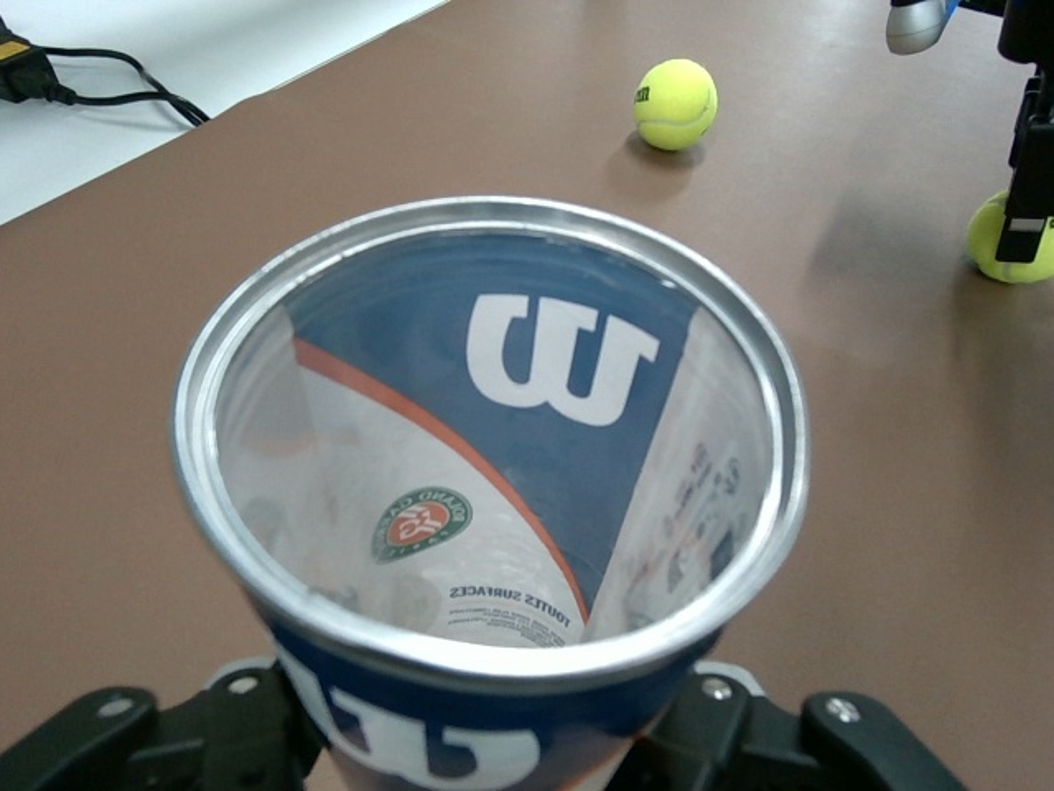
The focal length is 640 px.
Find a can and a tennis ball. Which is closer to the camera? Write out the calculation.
Can: at (491, 435), depth ≈ 15.2 cm
Tennis ball: at (676, 106), depth ≈ 48.4 cm
Comparison: 15.2 < 48.4
Closer to the camera: can
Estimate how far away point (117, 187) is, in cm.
43.3
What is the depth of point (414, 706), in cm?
7.4
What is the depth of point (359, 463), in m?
0.14
